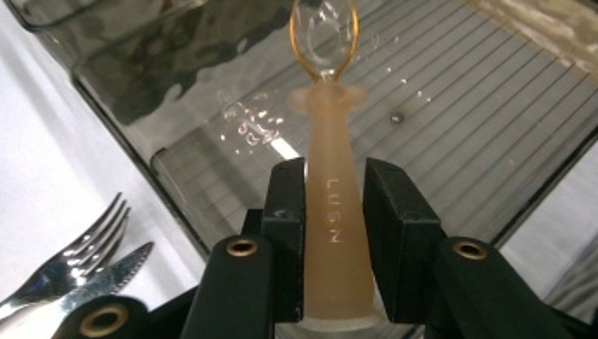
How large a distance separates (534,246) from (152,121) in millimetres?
204

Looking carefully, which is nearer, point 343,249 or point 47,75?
point 343,249

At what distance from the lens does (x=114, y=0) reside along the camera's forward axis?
16.7 centimetres

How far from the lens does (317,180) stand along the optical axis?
3.78 inches

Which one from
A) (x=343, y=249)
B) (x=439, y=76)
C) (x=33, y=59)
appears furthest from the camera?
(x=33, y=59)

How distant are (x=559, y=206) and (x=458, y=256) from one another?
16.3 centimetres

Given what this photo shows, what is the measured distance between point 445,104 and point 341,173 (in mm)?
154

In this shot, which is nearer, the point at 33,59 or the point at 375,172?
the point at 375,172

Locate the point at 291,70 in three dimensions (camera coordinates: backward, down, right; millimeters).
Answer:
(-240, -64, -5)

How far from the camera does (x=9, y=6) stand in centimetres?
16.9

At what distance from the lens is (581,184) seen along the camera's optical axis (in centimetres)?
19.7

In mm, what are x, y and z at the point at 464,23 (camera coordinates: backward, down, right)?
(-256, -101, 114)

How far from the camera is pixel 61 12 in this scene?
0.879ft

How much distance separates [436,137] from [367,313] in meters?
0.16

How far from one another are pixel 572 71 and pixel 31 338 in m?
0.33

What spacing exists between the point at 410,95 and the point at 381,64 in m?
0.03

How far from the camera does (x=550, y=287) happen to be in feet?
0.57

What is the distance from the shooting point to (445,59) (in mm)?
241

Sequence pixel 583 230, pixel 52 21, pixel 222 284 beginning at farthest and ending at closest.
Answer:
1. pixel 583 230
2. pixel 52 21
3. pixel 222 284

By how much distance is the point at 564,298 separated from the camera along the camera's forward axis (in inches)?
6.32

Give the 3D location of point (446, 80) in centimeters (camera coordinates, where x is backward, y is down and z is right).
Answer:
(-23.3, -5.6, 9.2)

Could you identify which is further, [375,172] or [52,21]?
[52,21]

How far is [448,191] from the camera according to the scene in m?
0.20
